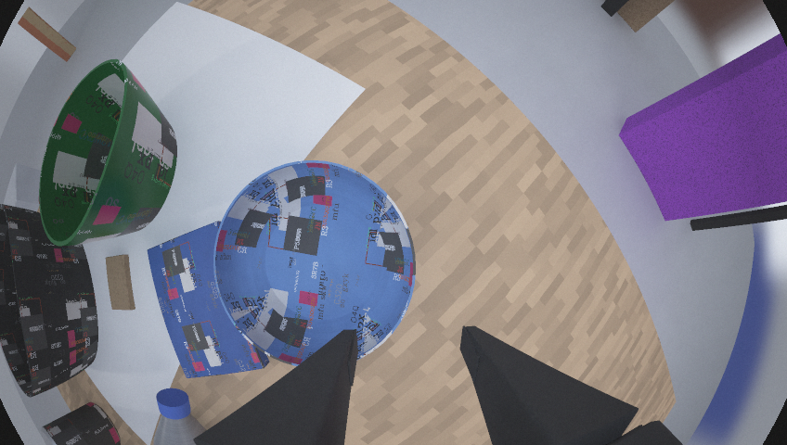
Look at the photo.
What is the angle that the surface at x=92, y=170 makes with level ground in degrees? 77
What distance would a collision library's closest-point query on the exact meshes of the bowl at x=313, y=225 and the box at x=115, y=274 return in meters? 0.145
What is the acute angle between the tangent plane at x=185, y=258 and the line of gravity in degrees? 90
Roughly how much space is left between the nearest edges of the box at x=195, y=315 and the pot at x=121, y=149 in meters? 0.022
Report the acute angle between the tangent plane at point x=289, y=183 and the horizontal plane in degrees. 68
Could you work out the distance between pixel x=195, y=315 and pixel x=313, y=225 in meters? 0.121
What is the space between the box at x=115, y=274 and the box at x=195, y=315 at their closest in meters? 0.045
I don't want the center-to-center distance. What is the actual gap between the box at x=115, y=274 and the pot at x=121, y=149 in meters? 0.019
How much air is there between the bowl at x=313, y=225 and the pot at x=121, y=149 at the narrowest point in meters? 0.085
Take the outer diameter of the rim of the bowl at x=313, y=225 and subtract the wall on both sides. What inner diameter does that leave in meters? 0.116
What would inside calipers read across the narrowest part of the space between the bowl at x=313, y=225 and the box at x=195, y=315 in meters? 0.015
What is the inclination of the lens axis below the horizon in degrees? 82
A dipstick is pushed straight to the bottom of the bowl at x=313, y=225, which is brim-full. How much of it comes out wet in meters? 0.041
